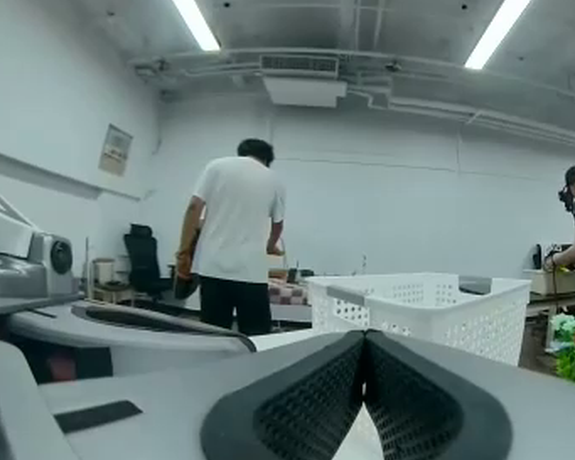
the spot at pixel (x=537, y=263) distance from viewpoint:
2.39 meters.
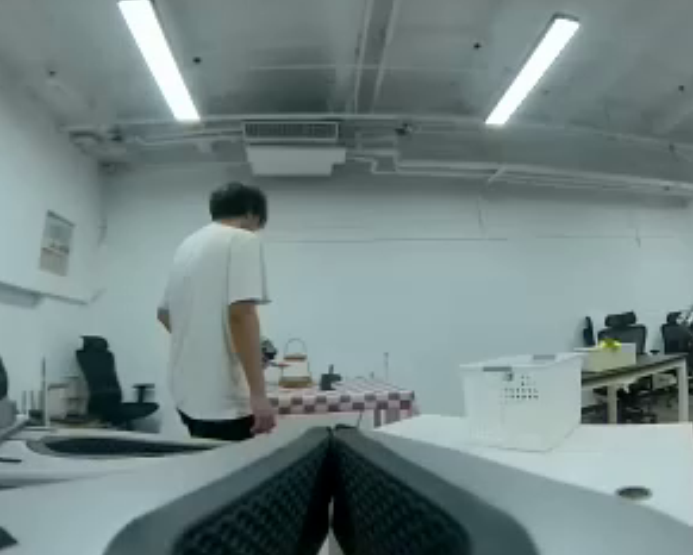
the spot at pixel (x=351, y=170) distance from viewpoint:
3.93 meters.
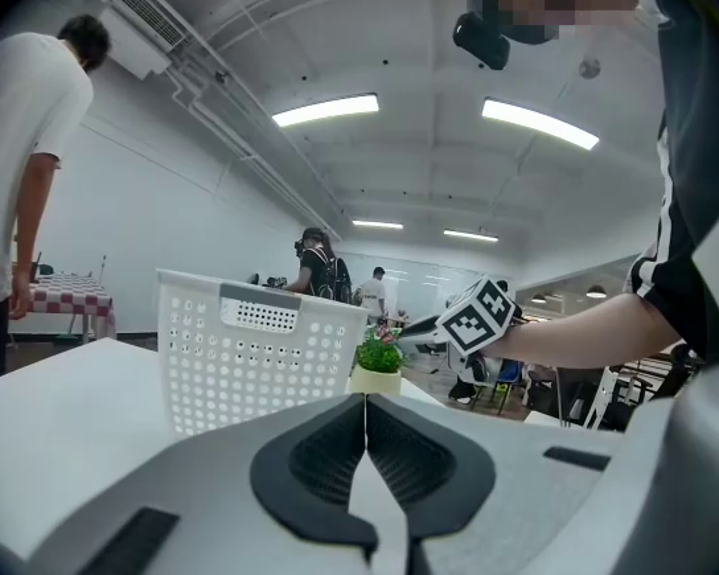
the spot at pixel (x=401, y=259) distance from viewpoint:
5.33 meters.
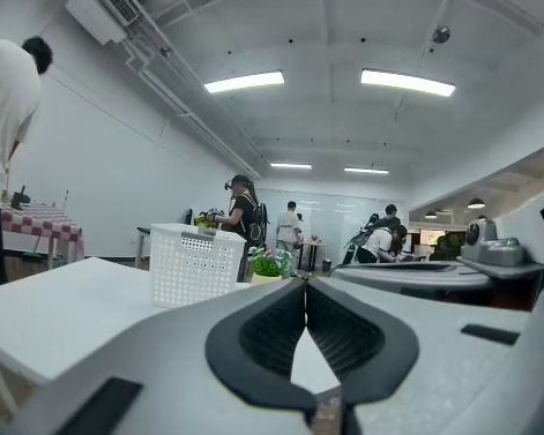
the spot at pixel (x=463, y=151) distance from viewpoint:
2.07 meters.
